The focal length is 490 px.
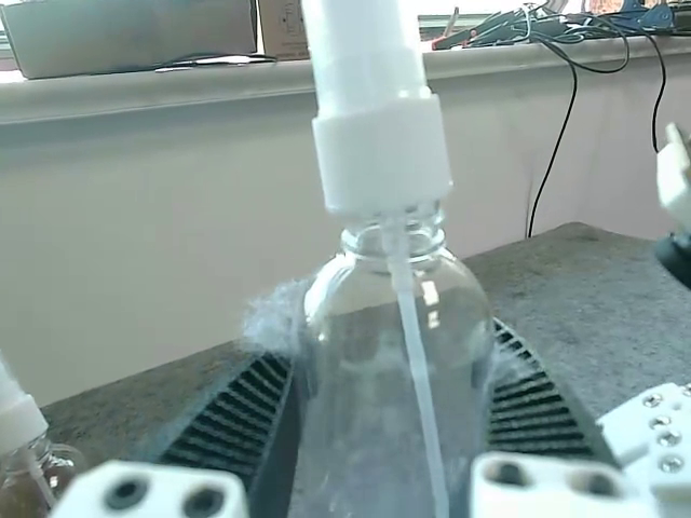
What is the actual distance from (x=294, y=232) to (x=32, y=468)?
1.152ft

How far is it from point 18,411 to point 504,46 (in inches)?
24.14

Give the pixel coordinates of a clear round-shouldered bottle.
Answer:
(377, 366)

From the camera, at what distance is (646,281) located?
0.516 metres

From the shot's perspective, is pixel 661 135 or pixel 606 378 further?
pixel 661 135

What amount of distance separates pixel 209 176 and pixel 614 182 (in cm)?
67.4

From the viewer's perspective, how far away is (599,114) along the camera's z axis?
760 mm

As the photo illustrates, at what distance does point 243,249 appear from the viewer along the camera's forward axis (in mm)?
502

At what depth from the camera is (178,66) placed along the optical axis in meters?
0.401

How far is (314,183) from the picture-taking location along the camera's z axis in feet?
1.743

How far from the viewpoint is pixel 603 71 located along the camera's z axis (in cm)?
74.5

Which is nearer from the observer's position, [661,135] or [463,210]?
[463,210]

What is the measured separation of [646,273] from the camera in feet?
1.751

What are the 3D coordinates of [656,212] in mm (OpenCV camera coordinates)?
(572, -84, 897)

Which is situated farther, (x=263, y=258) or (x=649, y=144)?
(x=649, y=144)

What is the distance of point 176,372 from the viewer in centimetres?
45.6

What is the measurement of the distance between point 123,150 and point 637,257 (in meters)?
0.568

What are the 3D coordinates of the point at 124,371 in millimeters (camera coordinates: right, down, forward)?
(-207, 107, 460)
